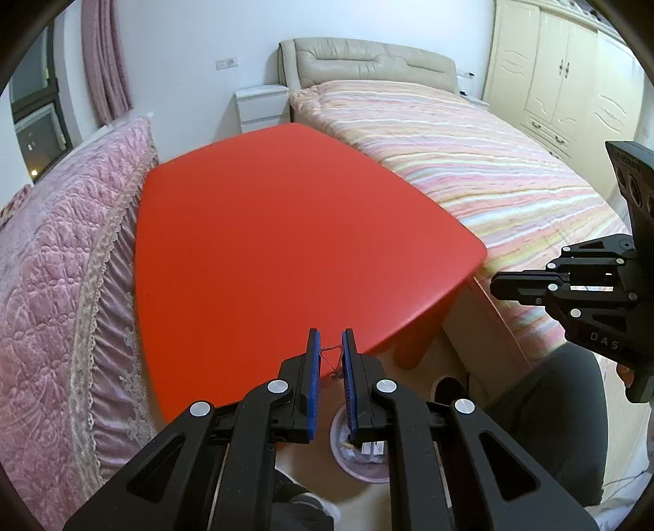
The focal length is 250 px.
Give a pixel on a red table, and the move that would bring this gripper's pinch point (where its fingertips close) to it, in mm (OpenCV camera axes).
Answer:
(286,253), offset (-60, -67, 216)

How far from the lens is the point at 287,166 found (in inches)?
20.18

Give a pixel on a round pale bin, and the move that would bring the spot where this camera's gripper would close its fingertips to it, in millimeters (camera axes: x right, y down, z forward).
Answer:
(359, 454), offset (76, 420, 398)

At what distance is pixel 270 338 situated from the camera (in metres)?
0.266

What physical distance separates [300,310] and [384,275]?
11.8 cm

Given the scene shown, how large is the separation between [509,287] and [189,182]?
615 mm

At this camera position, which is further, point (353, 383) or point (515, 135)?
point (515, 135)

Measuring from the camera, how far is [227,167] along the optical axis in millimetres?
523

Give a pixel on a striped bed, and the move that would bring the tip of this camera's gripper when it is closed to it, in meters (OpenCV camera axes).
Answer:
(469,163), offset (0.483, -0.425, 0.579)

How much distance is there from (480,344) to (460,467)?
1.932 feet

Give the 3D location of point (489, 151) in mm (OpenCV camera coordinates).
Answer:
(705, -553, 845)

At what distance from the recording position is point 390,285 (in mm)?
315

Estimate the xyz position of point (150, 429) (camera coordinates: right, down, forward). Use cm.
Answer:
(-29.3, 24.8, 27.4)

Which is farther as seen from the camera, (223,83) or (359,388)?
(223,83)

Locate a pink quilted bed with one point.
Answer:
[53, 278]

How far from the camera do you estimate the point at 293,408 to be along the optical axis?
2.88 inches

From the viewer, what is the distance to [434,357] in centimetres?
71.6

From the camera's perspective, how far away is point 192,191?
46.3 cm

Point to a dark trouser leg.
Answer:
[543,409]

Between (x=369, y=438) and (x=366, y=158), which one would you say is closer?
(x=369, y=438)

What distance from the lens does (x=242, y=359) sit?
250 mm

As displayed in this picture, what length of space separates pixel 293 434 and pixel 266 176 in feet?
1.674
